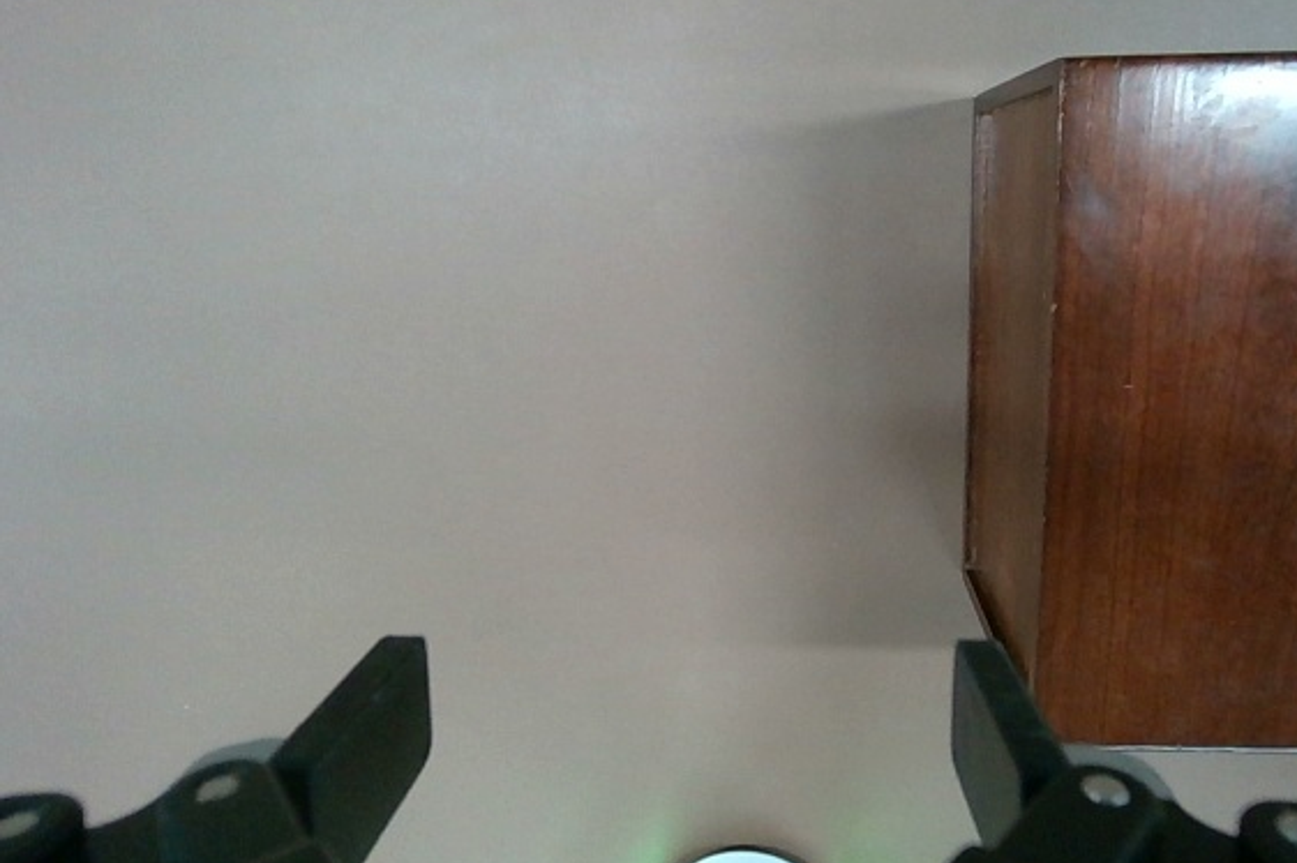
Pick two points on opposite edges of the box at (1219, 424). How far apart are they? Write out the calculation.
Actual size ≈ 33.9 cm
Edges: (1219, 56), (1219, 744)
Apparent size = 744 - 56 = 688 px
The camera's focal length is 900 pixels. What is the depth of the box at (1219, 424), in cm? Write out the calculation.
Depth = focal length · actual size / apparent size = 900 · 33.9 / 688 = 44.3 cm
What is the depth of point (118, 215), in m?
0.66
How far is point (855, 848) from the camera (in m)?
0.72
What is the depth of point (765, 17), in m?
0.61
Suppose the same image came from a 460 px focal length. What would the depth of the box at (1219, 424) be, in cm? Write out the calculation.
Depth = focal length · actual size / apparent size = 460 · 33.9 / 688 = 22.7 cm
